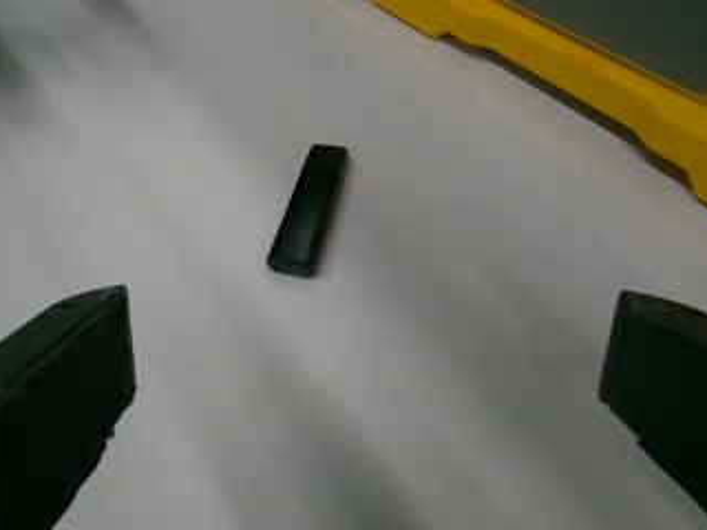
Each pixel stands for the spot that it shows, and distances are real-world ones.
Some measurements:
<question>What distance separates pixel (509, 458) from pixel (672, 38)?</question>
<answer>about 15.7cm</answer>
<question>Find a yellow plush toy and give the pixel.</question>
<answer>not in frame</answer>
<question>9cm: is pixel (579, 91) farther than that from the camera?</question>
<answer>yes</answer>
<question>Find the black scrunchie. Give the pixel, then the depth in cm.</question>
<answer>not in the image</answer>
